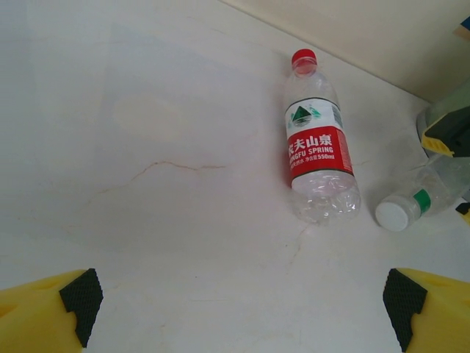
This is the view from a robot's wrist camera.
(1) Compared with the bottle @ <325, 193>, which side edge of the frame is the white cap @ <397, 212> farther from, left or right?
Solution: Left.
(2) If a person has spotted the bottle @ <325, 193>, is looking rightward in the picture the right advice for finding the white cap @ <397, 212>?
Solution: Yes.
